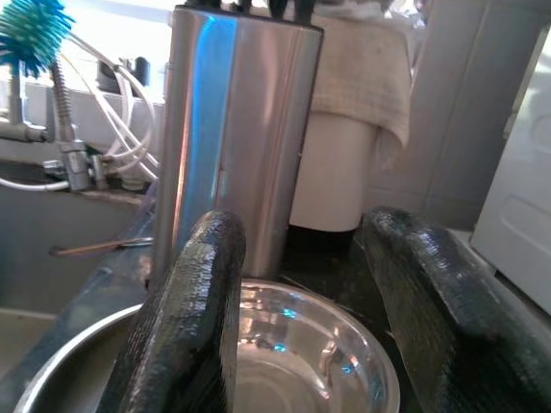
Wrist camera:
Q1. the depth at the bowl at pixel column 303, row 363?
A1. 25.9cm

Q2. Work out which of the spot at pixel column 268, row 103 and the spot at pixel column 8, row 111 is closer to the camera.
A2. The spot at pixel column 268, row 103

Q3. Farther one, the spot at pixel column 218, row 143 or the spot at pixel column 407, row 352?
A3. The spot at pixel column 218, row 143

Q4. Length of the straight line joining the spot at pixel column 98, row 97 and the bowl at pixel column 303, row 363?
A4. 42.0cm

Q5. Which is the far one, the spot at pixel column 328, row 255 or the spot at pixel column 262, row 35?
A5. The spot at pixel column 328, row 255

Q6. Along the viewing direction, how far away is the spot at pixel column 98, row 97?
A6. 48.5cm

